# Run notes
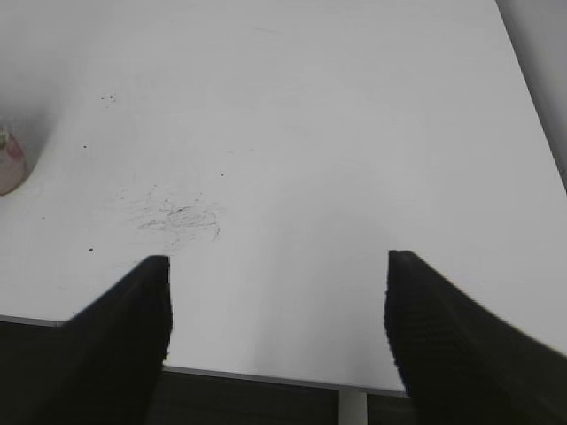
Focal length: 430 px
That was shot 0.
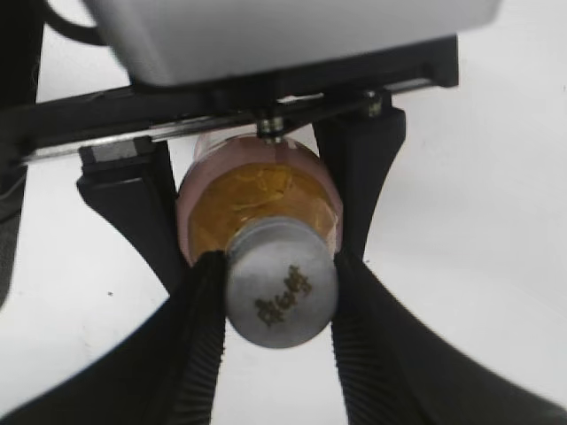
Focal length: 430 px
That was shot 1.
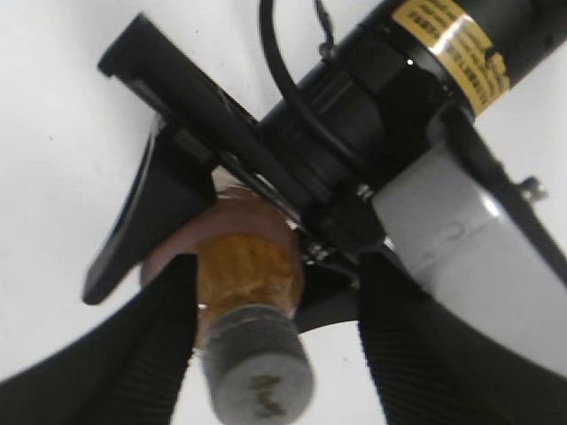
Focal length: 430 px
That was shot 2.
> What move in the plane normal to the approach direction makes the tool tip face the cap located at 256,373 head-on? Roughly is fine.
The offset is 7 millimeters to the left and 11 millimeters down.
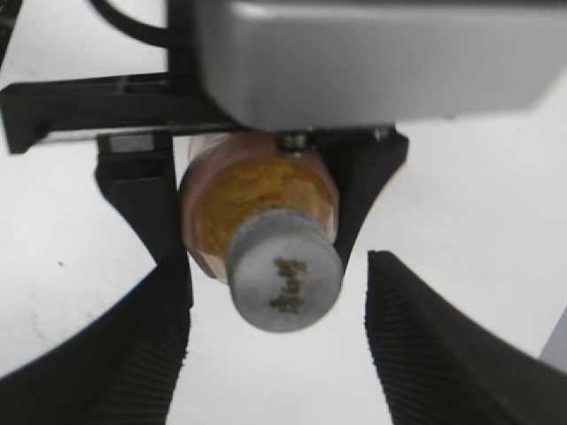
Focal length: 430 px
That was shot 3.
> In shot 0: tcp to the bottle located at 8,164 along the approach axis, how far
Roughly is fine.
284 millimeters from the fingertips.
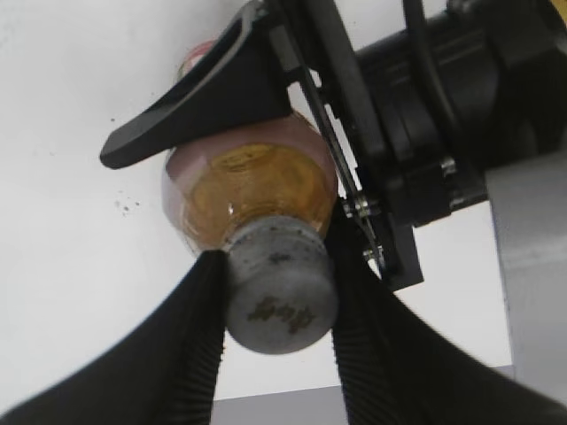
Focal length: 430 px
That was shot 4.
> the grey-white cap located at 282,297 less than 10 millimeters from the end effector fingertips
no
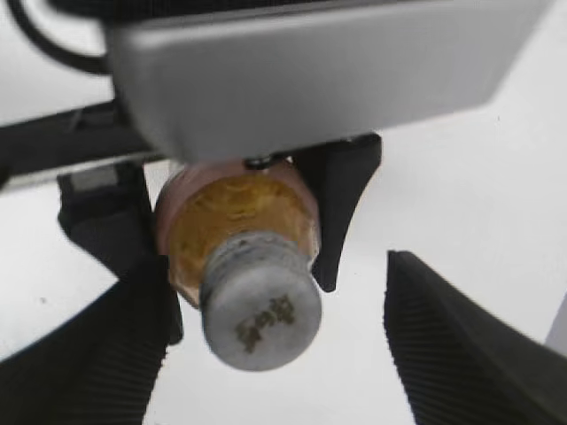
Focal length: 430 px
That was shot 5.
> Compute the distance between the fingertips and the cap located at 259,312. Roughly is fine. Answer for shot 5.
I estimate 19 millimeters.
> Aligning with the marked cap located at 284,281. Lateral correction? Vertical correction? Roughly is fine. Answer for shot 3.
The offset is 1 millimeter to the right and 7 millimeters up.
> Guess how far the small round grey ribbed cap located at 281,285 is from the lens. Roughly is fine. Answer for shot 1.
It's roughly 103 millimeters from the lens.
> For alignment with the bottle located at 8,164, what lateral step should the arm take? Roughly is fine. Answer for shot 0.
244 millimeters to the left or so.
